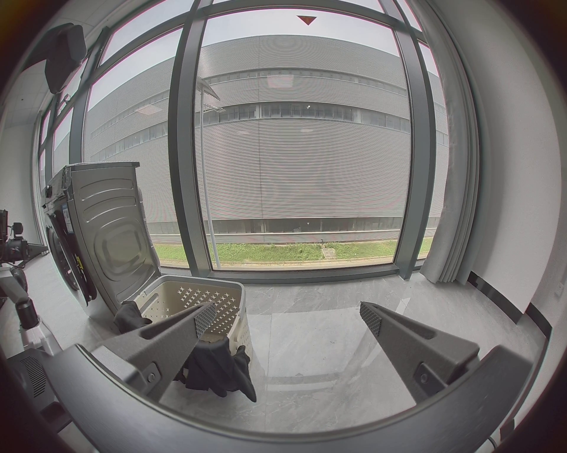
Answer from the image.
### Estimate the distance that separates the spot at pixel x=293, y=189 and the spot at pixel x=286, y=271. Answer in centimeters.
56.2 cm

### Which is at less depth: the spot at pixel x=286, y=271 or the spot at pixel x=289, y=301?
the spot at pixel x=289, y=301

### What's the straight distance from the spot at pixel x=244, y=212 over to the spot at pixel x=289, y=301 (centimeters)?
59.4 cm

